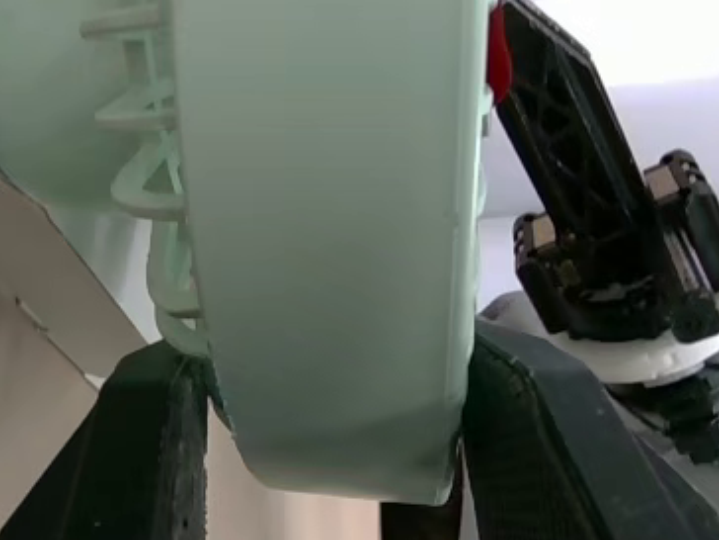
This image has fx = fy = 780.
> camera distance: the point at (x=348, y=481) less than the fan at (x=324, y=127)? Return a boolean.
False
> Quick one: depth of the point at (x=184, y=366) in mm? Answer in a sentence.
The point at (x=184, y=366) sits 81mm from the camera.
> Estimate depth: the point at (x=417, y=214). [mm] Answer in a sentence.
The point at (x=417, y=214) sits 67mm from the camera.
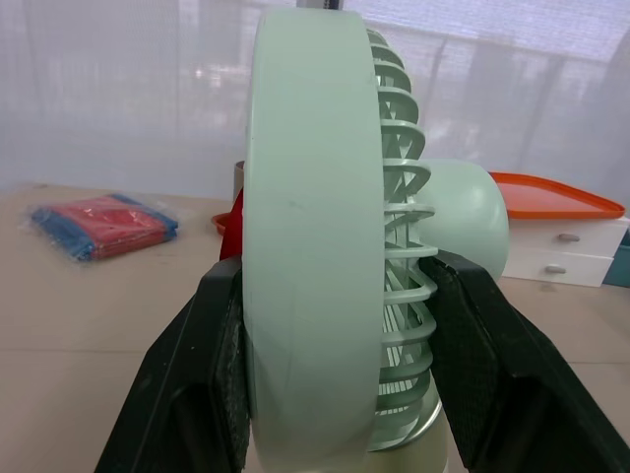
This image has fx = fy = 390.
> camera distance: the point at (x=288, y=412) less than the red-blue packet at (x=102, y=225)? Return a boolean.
True
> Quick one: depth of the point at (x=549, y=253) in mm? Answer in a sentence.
The point at (x=549, y=253) sits 518mm from the camera.
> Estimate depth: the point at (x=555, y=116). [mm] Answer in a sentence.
The point at (x=555, y=116) sits 805mm from the camera.
